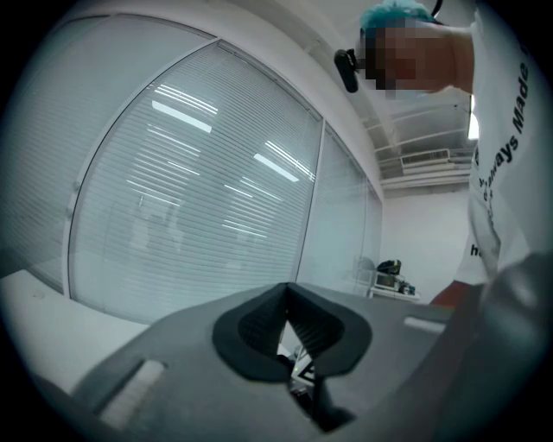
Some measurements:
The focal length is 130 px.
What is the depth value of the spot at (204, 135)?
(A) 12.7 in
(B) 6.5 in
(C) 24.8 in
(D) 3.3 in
C
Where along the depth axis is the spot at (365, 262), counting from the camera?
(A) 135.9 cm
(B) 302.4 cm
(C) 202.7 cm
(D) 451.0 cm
C
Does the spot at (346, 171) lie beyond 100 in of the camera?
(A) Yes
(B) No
B
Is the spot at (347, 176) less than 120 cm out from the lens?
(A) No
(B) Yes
A
